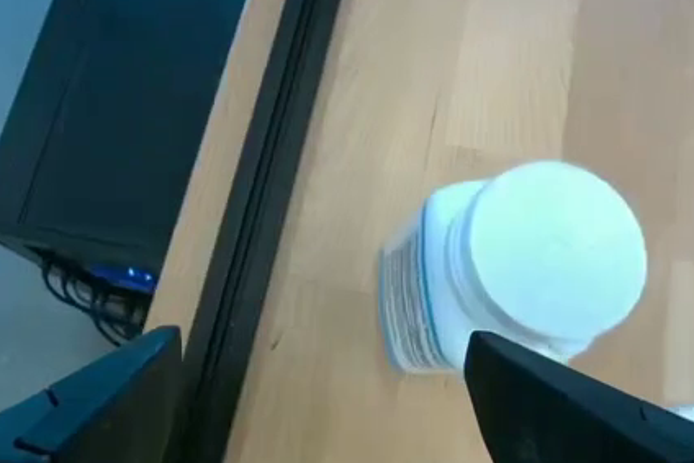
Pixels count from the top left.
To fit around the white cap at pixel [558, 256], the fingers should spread 4 cm.
